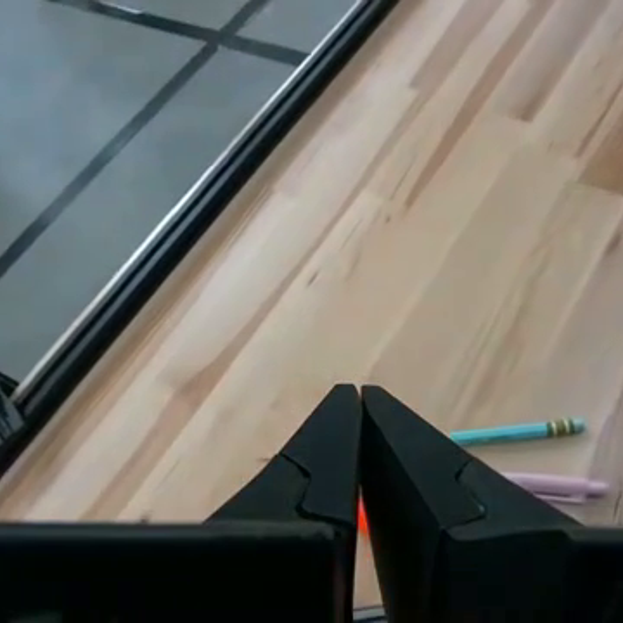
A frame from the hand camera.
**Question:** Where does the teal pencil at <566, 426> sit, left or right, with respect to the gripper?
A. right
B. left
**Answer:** A.

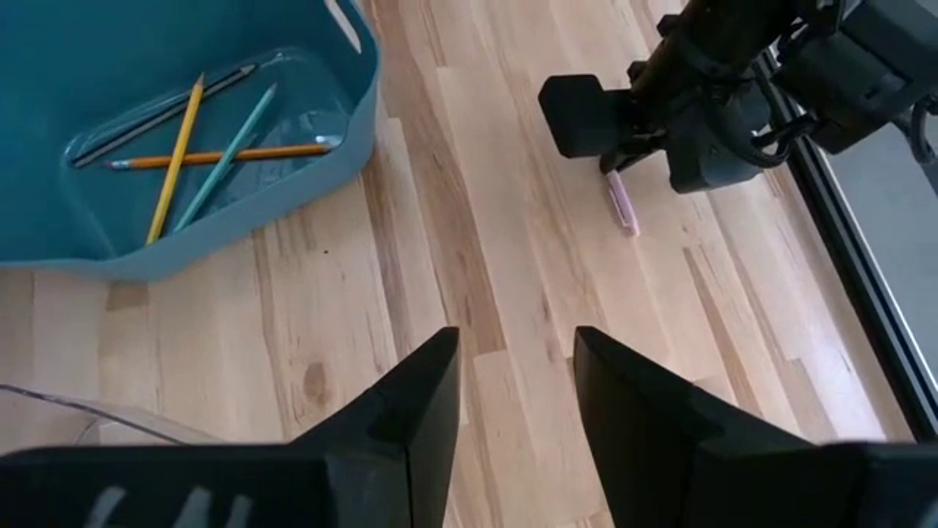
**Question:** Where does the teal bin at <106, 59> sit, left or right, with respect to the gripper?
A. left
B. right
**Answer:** A.

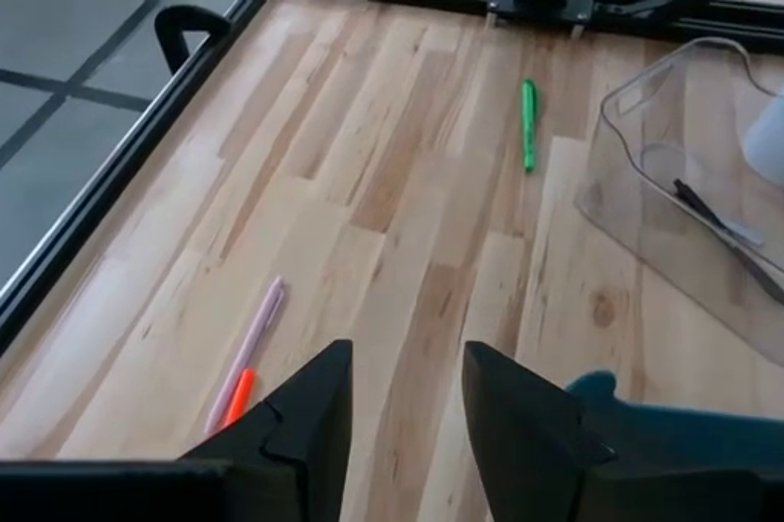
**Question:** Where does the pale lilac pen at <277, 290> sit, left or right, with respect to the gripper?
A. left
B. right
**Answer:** A.

